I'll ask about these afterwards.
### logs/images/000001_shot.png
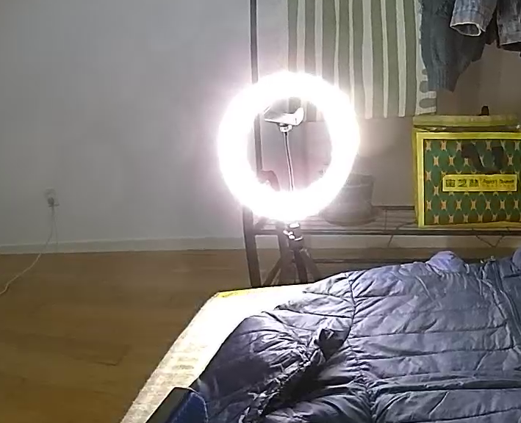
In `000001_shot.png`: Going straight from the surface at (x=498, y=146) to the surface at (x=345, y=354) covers 81 cm.
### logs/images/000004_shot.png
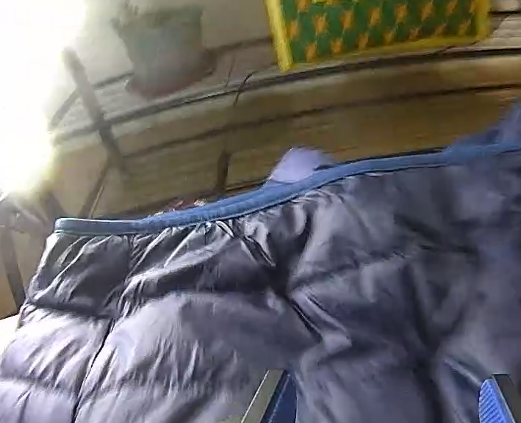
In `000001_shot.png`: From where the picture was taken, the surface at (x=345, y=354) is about 55 cm away.
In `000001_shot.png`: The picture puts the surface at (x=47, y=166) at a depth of 208 cm.
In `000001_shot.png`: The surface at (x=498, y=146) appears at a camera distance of 107 cm.
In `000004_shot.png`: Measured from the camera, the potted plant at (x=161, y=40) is 73 cm away.
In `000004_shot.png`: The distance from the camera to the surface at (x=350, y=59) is 68 cm.
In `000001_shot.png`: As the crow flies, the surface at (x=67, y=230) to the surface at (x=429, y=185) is 174 cm.
